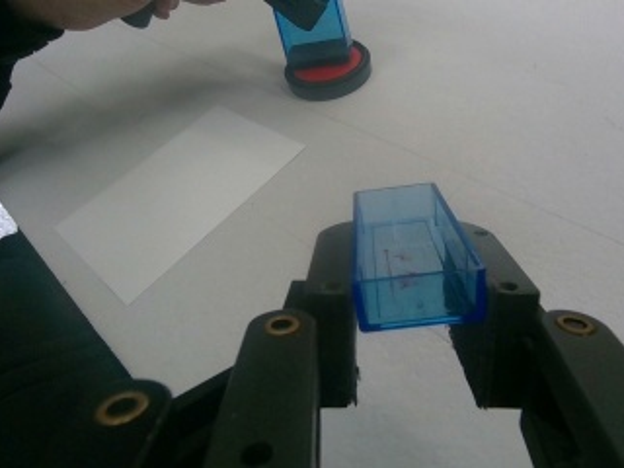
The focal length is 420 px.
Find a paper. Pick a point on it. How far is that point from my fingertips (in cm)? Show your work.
Where the fingertips would meet: pixel (397, 265), depth ~ 11.2 cm
Paper: pixel (151, 217), depth ~ 27.8 cm
Ahead = object depth - fingertip depth = 27.8 - 11.2 = 16.6 cm
Right of the fingertips ~ -14.8 cm
Down from the fingertips ~ -2.0 cm
Distance = sqrt(ahead**2 + right**2 + down**2) = sqrt(16.6**2 + (-14.8)**2 + (-2.0)**2) = 22.3 cm
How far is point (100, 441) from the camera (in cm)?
5.0
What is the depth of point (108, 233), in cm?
27.6
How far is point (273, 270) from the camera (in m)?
0.235
